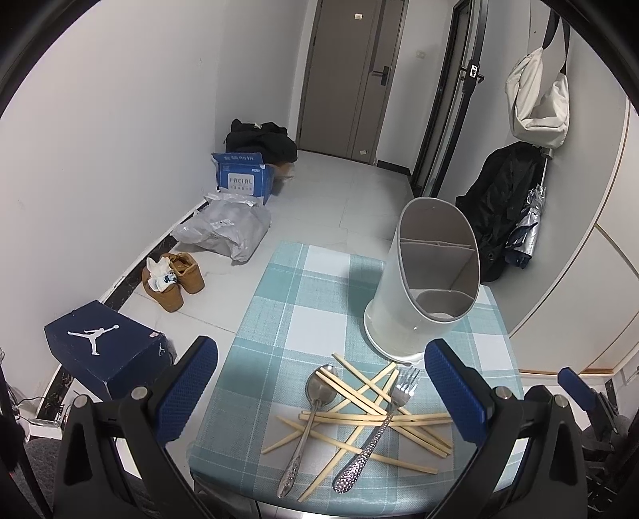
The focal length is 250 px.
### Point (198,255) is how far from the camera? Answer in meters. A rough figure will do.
Approx. 1.00 meters

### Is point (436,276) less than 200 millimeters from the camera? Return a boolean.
False

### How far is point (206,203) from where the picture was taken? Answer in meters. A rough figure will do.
Approx. 1.21 meters

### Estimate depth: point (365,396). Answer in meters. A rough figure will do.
Approx. 0.26 meters

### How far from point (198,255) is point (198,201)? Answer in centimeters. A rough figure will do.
Approx. 34 centimeters

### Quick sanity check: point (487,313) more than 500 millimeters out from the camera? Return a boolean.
False

